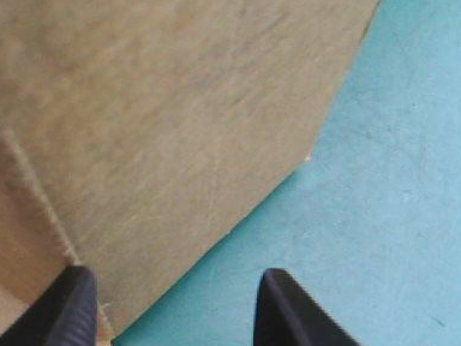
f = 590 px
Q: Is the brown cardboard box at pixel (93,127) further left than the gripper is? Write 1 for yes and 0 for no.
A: 1
